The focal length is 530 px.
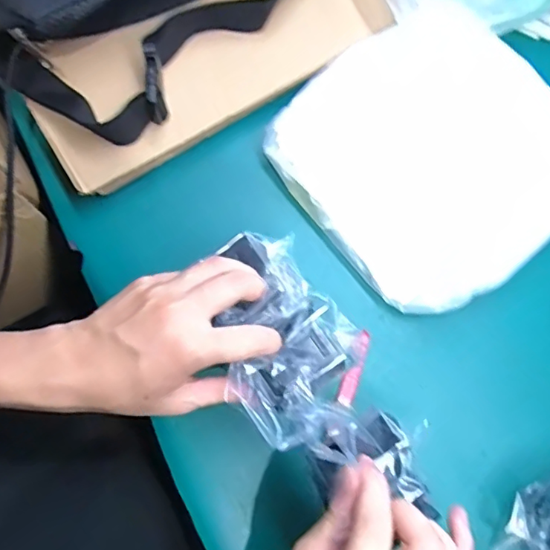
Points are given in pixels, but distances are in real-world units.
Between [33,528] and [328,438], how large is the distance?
18.8cm

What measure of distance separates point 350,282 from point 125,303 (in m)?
0.206

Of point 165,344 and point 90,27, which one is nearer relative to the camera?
point 165,344

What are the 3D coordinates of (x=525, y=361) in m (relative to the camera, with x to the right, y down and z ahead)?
(0.221, 0.076, 0.467)

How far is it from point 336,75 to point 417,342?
245mm

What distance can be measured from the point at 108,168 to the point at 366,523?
1.087 ft

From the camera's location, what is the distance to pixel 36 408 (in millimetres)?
333

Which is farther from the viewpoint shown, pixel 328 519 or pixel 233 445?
pixel 233 445

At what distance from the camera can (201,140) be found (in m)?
0.471

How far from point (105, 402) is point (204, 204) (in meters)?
0.207

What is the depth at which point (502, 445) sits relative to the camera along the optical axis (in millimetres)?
449

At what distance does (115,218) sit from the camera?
469mm

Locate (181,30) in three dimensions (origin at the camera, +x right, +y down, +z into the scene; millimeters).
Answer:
(-81, -212, 458)

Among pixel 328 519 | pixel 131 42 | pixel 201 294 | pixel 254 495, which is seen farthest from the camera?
pixel 131 42

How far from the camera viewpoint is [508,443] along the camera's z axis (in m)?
0.451

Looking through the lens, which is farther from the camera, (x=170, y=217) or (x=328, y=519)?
(x=170, y=217)

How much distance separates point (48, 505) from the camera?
344 mm

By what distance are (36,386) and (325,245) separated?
0.855ft

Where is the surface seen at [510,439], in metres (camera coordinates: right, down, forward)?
(0.202, 0.141, 0.452)

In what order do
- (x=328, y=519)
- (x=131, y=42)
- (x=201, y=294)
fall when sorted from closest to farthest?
(x=328, y=519) < (x=201, y=294) < (x=131, y=42)

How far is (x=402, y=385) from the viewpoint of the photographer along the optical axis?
447 millimetres

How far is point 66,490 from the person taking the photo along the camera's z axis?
362 millimetres

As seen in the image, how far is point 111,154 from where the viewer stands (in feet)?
1.450
